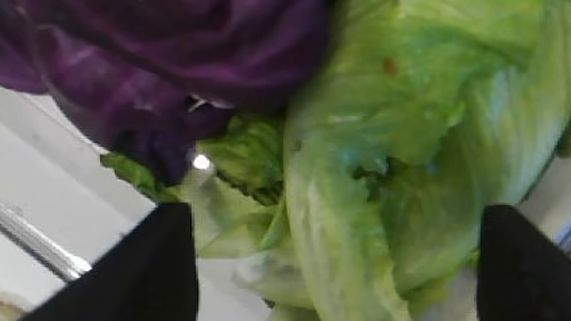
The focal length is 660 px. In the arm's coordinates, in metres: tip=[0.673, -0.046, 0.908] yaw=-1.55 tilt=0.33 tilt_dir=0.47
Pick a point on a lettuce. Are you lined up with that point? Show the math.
Lettuce: at (456, 69)
Going straight down, the gripper lands at: (363, 189)
Gap right in the image ≈ 0.023 m
Gap up in the image ≈ 0.032 m
Image right, in the arm's axes = (cos(yaw), sin(yaw)) = (cos(-1.55), sin(-1.55)) = (0.021, -1.000)
Image up, in the arm's axes = (-sin(yaw), cos(yaw)) = (1.000, 0.021)
Move = gap right × image right + gap up × image up = 0.023 × (0.021, -1.000) + 0.032 × (1.000, 0.021) = (0.032, -0.022) m
Target = tip + move = (0.673, -0.046) + (0.032, -0.022) = (0.705, -0.068) m
Distance to move = √(0.032² + (-0.022)²) = 0.039 m
Lined up (within 0.02 m)? 0.039 ≥ 0.02, so no
